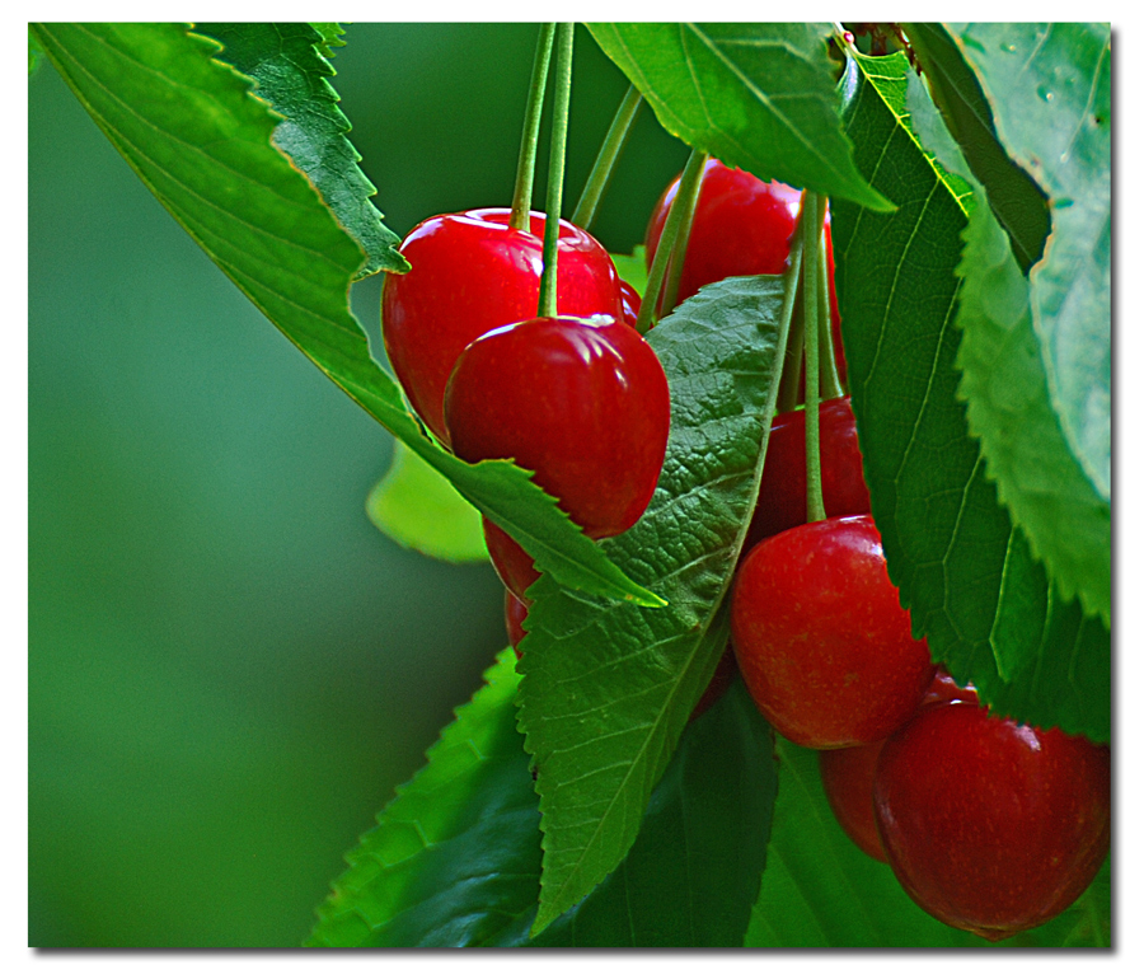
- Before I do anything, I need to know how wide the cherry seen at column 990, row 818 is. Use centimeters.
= 2.3
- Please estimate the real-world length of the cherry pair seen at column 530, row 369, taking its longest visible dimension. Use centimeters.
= 3.5
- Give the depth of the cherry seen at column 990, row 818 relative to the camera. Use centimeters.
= 19.7
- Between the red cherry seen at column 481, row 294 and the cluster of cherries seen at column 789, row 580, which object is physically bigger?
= cluster of cherries
